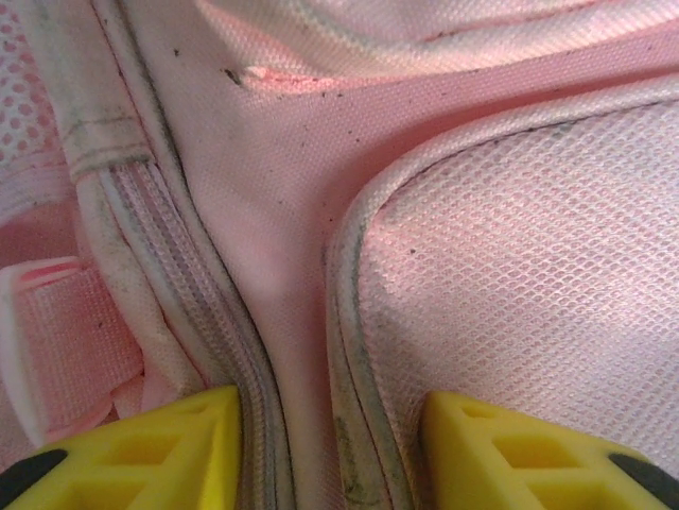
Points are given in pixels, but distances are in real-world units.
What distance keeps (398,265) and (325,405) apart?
0.03 metres

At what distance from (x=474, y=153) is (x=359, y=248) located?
2.9 cm

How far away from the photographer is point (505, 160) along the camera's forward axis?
79 millimetres

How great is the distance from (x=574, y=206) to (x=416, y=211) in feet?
0.10

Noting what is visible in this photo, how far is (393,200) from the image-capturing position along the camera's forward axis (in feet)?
0.26

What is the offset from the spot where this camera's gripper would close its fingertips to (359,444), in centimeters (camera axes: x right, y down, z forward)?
(0.4, 0.2, -1.2)

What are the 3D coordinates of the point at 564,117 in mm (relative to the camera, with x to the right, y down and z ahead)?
(43, -26, 77)

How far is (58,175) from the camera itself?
9.3 cm

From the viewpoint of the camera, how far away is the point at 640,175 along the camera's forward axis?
0.08 m

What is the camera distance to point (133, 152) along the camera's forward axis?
0.08 meters

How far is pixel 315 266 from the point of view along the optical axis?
0.272ft

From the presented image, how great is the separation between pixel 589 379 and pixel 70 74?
4.67 inches

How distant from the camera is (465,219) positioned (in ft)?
0.27

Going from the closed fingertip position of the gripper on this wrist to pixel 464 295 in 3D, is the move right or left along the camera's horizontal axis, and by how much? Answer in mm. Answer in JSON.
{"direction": "right", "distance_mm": 26}

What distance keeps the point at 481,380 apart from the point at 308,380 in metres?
0.04

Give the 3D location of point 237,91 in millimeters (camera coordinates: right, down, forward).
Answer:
(-18, -31, 76)

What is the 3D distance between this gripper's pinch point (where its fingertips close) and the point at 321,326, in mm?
22

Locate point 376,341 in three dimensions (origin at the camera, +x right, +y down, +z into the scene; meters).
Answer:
(0.008, 0.016, 0.080)

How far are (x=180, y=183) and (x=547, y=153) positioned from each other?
0.232ft

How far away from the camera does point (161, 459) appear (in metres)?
0.07

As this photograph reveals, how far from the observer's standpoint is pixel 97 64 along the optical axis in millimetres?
76
